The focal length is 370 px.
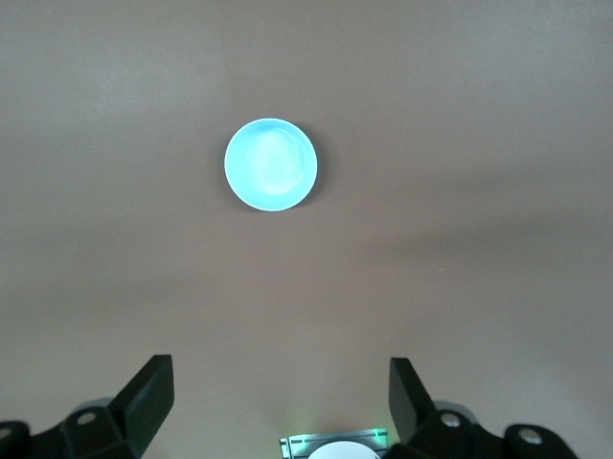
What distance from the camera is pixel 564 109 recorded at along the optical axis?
498 mm

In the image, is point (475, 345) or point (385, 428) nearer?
point (475, 345)

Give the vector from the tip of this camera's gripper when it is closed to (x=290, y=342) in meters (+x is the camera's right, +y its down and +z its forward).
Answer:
(-0.019, 0.125, 0.448)

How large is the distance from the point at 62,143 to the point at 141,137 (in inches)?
4.43

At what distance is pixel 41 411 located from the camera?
0.658 metres

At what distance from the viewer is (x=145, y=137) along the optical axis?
51.2 cm

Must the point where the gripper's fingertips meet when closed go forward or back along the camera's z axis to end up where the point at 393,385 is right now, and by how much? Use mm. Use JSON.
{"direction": "back", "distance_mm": 24}

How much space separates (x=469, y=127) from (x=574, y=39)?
16.3 cm

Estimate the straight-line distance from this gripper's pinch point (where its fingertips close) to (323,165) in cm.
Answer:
39.1

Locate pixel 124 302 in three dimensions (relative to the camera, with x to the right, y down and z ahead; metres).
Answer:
(-0.296, 0.115, 0.590)

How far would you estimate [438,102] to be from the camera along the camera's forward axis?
49.6 centimetres

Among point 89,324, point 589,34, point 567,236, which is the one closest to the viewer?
point 589,34

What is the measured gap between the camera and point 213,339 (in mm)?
611

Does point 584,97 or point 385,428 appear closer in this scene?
point 584,97

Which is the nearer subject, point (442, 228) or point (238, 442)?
point (442, 228)

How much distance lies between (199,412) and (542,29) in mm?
787

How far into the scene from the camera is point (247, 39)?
0.473 metres

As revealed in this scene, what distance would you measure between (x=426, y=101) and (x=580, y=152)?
233 millimetres

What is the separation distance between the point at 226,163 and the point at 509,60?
393 millimetres

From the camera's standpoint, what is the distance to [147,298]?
58.8 cm

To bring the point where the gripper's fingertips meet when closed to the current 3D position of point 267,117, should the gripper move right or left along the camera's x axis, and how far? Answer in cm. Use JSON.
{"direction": "left", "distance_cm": 4.5}

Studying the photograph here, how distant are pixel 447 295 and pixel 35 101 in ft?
2.154

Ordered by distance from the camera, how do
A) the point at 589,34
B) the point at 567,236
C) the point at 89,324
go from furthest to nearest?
the point at 89,324, the point at 567,236, the point at 589,34

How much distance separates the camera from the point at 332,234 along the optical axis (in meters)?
0.554

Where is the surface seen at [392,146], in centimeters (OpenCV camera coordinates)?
(11.6, -11.7, 51.5)

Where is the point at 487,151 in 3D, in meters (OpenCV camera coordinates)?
(0.249, -0.111, 0.516)

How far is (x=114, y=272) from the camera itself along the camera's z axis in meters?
0.574
